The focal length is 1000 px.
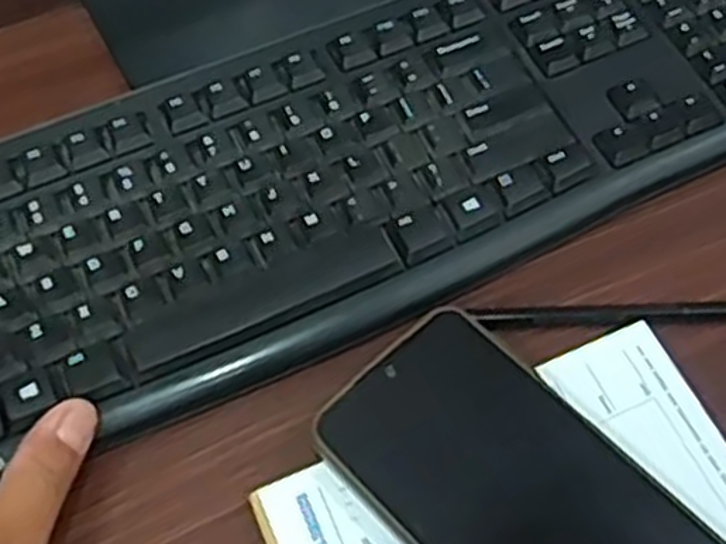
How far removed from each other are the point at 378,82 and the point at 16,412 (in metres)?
0.204

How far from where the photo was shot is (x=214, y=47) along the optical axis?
493mm

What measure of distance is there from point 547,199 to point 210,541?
7.48 inches

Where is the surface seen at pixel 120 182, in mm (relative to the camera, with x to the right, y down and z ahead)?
(-102, -39, 431)

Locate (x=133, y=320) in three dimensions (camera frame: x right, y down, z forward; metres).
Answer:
(-0.088, 0.018, 0.399)

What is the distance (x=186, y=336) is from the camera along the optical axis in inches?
15.60

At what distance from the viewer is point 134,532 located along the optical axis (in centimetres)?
37.6

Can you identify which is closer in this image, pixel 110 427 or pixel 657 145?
pixel 110 427

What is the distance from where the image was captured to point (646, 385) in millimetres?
384

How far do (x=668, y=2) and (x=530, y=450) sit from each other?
0.237m

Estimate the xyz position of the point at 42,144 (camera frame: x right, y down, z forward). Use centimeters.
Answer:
(-13.8, -5.6, 44.4)

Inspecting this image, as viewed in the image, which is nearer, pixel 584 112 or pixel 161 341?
pixel 161 341

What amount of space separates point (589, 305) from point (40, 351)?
0.216 m

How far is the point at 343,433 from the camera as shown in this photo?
0.369m

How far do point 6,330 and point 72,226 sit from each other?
5.0 cm

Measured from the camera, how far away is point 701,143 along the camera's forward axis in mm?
430

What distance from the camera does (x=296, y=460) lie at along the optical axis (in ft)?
1.242

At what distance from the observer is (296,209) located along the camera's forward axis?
42.0cm

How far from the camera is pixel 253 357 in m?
0.398

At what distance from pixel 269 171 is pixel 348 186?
0.115 feet
